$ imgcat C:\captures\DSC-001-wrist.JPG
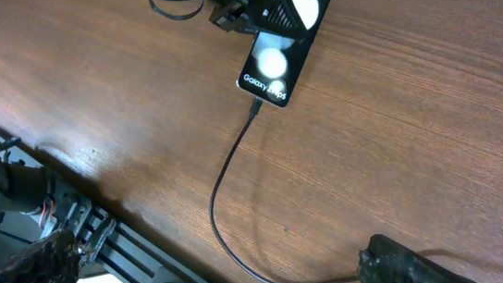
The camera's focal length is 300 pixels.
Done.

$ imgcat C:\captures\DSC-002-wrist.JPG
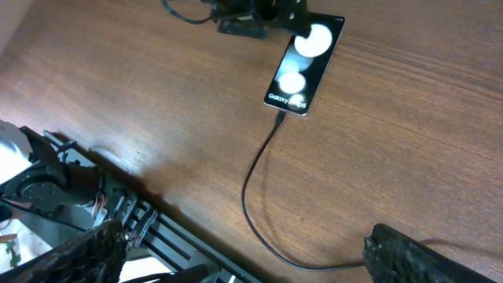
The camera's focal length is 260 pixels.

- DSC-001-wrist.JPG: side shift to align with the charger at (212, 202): 1.6 cm to the left
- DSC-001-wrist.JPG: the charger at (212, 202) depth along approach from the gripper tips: 23.2 cm
